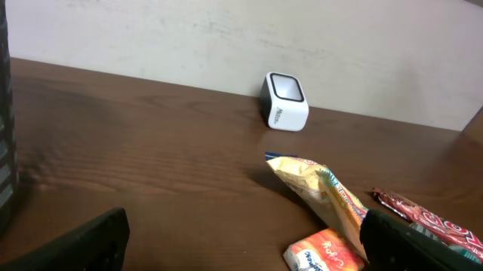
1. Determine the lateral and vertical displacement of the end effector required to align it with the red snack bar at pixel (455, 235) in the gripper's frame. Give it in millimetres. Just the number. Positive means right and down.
314, 219
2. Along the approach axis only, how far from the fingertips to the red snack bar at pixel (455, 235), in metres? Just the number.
0.187
